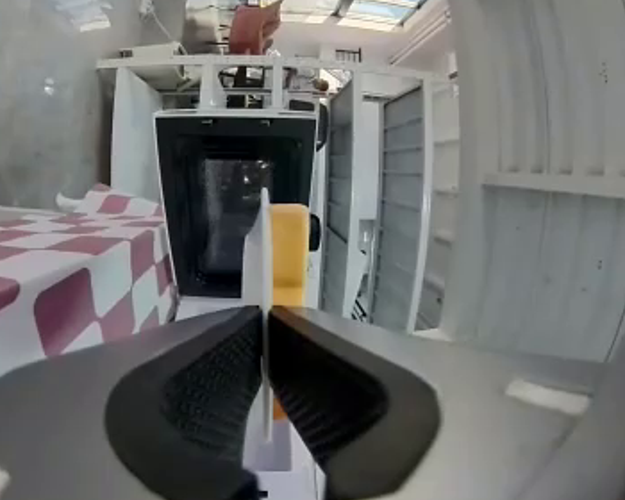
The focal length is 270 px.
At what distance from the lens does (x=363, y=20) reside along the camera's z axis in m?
4.616

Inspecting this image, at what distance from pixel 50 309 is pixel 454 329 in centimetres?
271.6

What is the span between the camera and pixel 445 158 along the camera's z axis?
5136 millimetres

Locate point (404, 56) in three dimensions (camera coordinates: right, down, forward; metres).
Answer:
(2.295, -4.263, 5.066)

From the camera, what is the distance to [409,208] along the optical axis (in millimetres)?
1596

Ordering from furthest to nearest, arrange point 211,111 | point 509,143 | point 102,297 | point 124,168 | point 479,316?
point 479,316
point 509,143
point 124,168
point 211,111
point 102,297

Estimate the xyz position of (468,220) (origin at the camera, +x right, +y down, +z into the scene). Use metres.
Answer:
(1.306, -0.192, 2.155)

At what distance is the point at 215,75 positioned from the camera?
3.706 ft

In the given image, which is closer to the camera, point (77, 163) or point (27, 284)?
point (27, 284)

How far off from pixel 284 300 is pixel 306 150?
281 mm

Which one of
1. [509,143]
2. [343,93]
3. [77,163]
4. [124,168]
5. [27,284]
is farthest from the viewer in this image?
[509,143]

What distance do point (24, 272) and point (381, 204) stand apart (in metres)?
2.009

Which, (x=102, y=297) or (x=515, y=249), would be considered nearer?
(x=102, y=297)

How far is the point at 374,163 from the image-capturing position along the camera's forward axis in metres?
2.033

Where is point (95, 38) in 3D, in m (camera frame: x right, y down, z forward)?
(-1.117, -1.042, 0.823)

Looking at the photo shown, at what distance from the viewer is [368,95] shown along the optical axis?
1716 millimetres

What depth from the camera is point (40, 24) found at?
0.474 metres

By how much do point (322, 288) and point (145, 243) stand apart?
170.8 centimetres

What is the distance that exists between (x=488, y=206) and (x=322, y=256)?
4.650 ft

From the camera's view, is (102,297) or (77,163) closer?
(102,297)

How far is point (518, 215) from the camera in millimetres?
1876

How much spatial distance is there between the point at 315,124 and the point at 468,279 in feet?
7.820

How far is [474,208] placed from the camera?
2.103 metres
